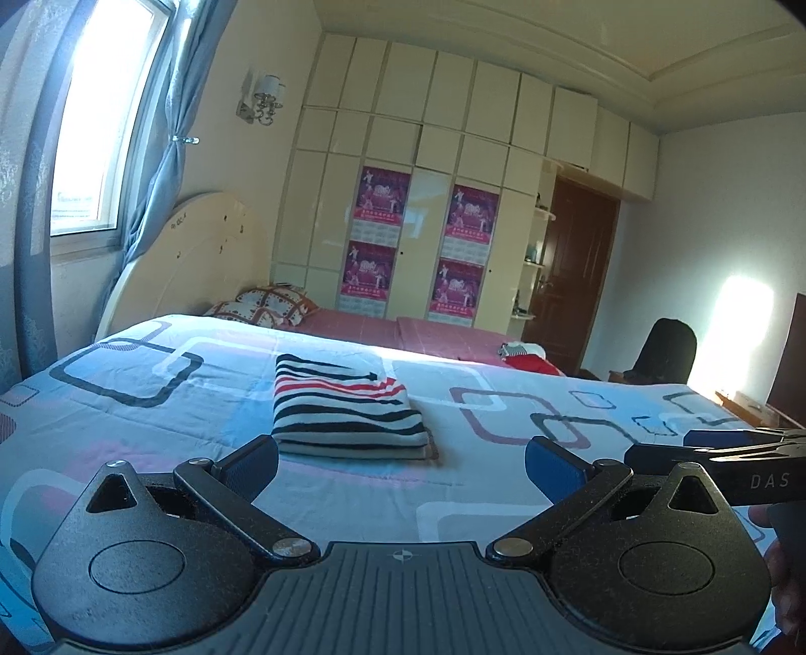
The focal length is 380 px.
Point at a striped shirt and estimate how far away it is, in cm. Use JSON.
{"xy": [348, 416], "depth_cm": 51.8}
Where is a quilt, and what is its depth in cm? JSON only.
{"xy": [151, 403], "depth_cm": 48.5}
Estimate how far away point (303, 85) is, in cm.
247.7
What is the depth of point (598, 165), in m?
2.92
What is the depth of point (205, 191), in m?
1.55
